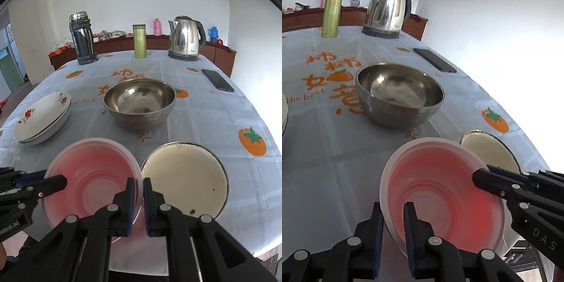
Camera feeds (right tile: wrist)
Where along the depth axis is the cream enamel plate @ column 489, row 152, counting from the camera? Tell me briefly. 25.0 cm, roughly.
The translucent pink bowl @ column 444, row 194: more than 30 cm from the lens or not? Return a boolean. false
Depth ordering question: the steel bowl @ column 400, row 95 in front of the point at column 453, row 91 relative to the camera? Return a boolean. true
The point at column 421, row 120 — depth? Tell me briefly. That's 23.0 cm.
